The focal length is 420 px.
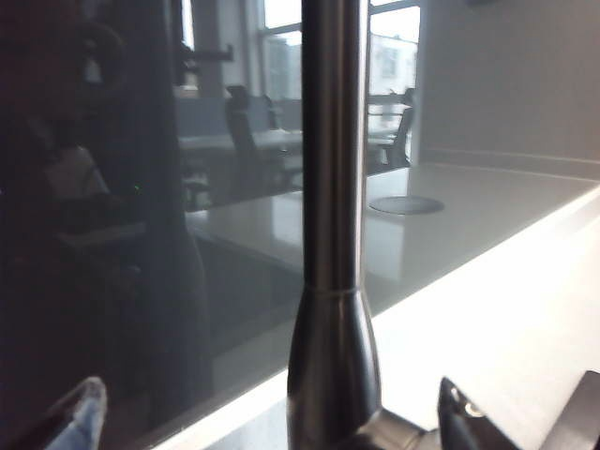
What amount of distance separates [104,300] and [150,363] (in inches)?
1.69

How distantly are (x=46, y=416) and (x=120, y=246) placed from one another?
11.4 centimetres

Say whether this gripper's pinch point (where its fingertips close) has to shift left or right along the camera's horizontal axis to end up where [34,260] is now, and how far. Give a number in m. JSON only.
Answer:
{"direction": "left", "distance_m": 0.098}

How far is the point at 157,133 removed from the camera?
0.622 ft

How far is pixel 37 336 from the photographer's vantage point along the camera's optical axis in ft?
0.568

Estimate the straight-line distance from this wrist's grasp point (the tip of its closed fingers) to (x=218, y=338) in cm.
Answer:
14.9

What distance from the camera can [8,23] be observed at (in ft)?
0.477

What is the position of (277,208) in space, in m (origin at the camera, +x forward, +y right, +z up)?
(0.247, -0.017, 0.010)

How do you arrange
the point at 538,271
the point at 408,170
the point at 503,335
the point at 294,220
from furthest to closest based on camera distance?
the point at 538,271
the point at 503,335
the point at 408,170
the point at 294,220

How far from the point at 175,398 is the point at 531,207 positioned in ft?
1.645

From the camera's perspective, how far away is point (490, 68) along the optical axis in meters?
0.416

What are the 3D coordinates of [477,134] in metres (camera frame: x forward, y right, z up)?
(0.421, 0.167, 0.090)

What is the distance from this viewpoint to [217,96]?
0.207m

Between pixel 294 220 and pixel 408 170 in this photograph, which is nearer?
pixel 294 220

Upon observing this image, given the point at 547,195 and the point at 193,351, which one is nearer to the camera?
the point at 193,351

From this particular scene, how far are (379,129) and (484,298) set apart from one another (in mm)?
237

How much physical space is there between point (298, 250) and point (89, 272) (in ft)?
0.393

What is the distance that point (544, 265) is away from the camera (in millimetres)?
557

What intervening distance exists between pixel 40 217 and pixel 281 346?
15.9cm

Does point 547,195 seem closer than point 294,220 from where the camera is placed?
No

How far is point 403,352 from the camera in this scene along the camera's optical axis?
0.346 meters

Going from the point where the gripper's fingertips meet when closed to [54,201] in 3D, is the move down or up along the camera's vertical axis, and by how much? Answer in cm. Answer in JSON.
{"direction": "up", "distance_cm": 4.8}

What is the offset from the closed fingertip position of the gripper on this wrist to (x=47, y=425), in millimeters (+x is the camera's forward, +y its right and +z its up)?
(-15, -40, 0)

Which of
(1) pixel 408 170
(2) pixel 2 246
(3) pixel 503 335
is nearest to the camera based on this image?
(2) pixel 2 246

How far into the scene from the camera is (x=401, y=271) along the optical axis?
14.18 inches

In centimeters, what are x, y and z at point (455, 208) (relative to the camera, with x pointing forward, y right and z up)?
(41.1, 14.2, 1.7)

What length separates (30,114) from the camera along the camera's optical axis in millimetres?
155
